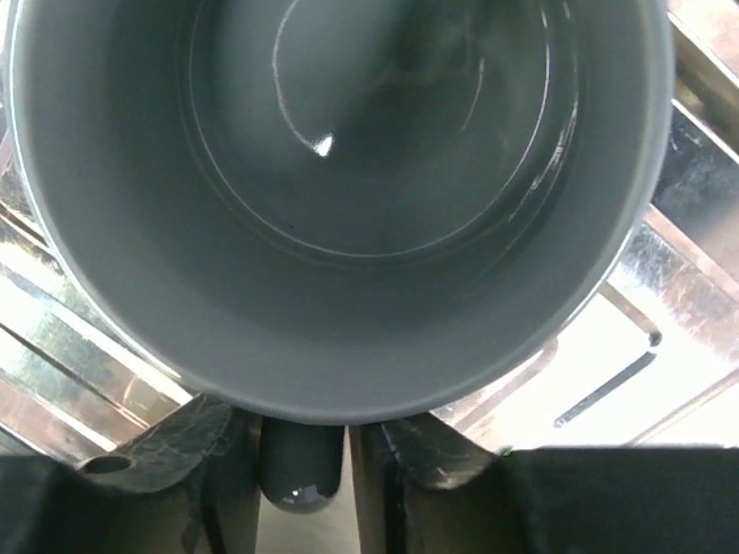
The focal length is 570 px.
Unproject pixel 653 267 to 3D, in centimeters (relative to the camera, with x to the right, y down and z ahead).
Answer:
(8.0, -0.2, 16.9)

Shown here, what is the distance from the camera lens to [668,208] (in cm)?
16.2

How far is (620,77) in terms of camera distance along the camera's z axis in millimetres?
98

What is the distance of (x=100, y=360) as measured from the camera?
0.662 feet

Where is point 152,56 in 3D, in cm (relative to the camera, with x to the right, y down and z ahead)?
(-4.6, -4.6, 11.6)

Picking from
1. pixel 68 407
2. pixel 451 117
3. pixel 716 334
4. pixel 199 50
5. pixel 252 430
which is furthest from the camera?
pixel 68 407

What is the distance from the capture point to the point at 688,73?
148mm

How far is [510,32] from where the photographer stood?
0.140 m

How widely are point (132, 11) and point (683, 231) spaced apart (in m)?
0.149

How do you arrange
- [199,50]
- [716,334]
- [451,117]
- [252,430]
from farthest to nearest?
[716,334] → [451,117] → [199,50] → [252,430]

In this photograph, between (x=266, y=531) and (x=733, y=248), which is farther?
(x=266, y=531)

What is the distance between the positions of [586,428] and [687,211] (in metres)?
0.077

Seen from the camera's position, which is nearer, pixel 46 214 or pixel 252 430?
pixel 46 214

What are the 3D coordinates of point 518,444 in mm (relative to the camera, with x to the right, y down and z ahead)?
(51, 58, 200)

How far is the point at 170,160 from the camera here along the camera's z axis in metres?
0.127

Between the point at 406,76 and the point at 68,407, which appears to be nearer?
the point at 406,76

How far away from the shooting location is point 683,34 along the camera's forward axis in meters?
0.144

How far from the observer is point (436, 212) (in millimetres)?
153

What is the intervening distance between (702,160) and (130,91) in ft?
0.466

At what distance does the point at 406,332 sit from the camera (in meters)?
0.111

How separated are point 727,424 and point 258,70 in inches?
7.08

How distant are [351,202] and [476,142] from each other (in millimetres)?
36
